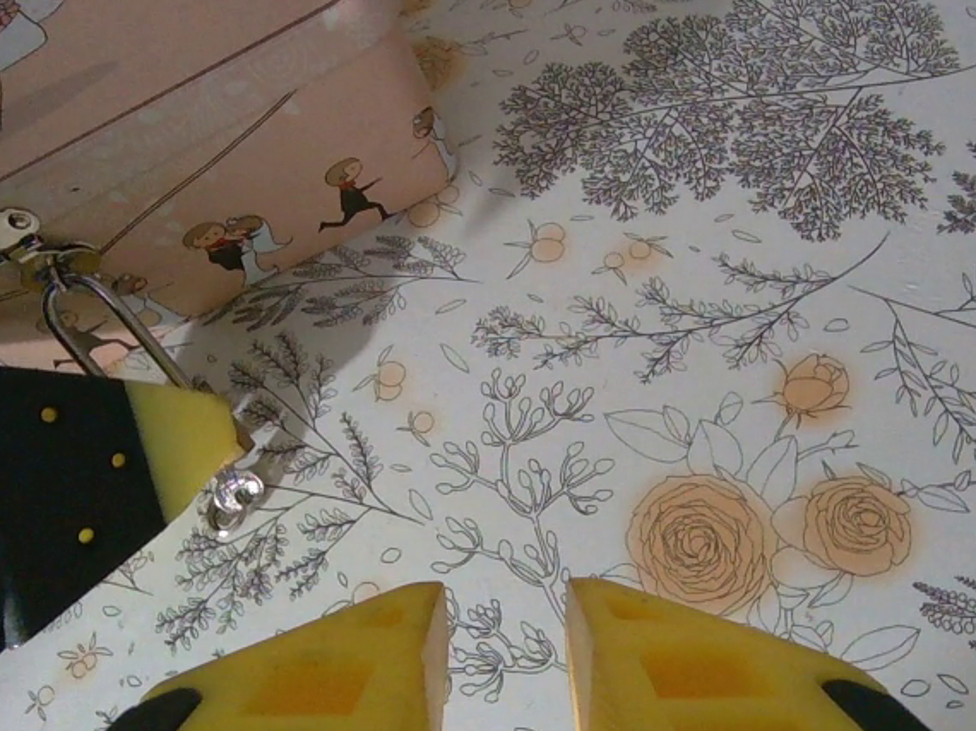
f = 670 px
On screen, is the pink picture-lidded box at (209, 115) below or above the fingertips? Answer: above
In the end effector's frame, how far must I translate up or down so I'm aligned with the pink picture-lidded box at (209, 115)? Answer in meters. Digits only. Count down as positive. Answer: -0.06
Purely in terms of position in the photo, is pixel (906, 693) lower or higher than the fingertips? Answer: lower
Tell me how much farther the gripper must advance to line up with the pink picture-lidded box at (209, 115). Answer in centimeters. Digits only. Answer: 11
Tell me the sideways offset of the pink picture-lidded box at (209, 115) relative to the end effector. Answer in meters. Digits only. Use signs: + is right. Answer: -0.08
